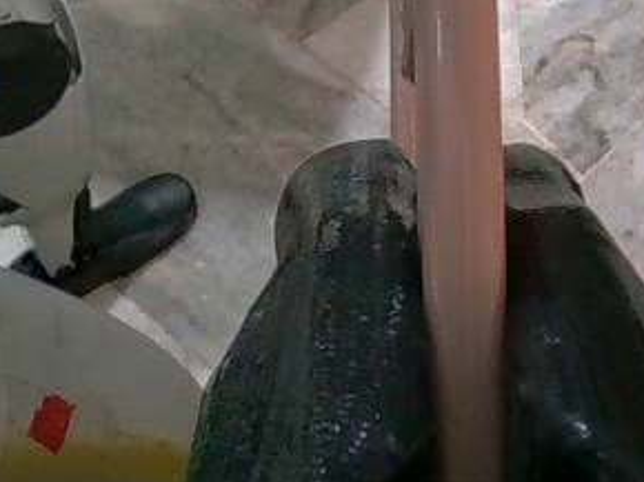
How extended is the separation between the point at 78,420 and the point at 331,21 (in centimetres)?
75.1

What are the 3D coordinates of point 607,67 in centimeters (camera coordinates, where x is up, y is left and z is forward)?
(19.4, -32.1, 96.3)

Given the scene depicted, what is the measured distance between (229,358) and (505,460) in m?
0.020

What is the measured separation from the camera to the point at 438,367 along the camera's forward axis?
6.2 cm

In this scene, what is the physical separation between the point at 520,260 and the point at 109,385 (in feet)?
0.982

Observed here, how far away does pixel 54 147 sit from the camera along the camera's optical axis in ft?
2.031

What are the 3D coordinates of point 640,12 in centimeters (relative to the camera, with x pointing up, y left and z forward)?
(26.6, -37.1, 98.7)

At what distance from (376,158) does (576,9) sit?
998mm

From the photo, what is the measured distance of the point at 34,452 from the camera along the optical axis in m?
0.314

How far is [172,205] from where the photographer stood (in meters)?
0.904

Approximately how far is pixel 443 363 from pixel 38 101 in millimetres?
552

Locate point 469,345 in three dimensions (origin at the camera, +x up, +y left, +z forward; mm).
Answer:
(-7, -10, 61)

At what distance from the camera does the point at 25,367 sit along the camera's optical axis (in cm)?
30.8

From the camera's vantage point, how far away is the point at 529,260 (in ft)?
0.213

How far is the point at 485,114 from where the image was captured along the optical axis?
67mm

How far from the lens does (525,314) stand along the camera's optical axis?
0.061m

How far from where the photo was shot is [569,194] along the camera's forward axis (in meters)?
0.072
